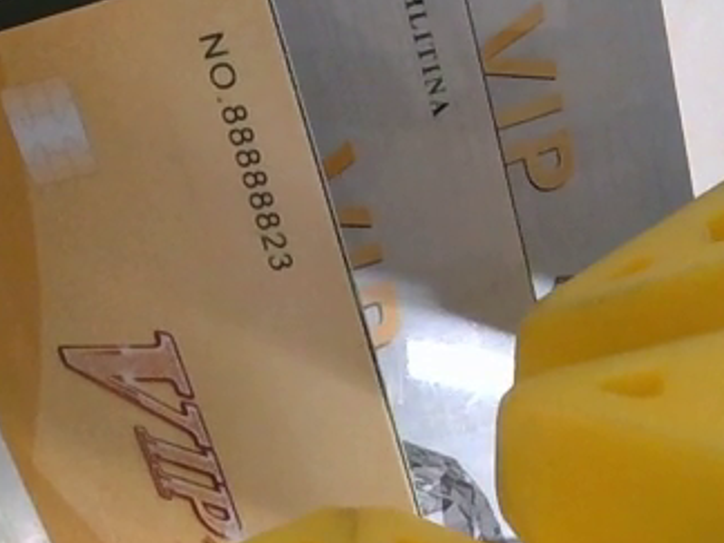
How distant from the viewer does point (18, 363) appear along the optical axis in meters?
0.094

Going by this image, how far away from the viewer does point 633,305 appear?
8.9 centimetres

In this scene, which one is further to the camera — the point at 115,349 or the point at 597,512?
the point at 115,349

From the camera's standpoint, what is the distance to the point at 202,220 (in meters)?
0.088

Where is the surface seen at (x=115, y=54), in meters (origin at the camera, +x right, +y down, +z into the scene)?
(-0.024, -0.021, 0.084)

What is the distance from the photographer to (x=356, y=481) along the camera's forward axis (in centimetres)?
9.8

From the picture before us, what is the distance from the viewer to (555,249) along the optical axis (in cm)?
12.9

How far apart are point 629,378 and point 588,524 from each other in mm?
12

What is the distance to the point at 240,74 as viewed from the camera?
0.275 feet

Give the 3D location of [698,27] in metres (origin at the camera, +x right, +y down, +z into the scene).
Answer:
(0.137, -0.100, 0.356)

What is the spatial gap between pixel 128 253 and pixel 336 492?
3.5cm

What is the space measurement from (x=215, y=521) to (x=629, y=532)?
0.048 m

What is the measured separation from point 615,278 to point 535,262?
3.6 centimetres

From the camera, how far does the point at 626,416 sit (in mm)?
68

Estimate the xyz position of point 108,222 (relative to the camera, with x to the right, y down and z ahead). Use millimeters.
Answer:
(-26, -5, 88)

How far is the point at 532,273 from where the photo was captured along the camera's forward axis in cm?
12.9

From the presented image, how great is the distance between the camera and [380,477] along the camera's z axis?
3.88 inches
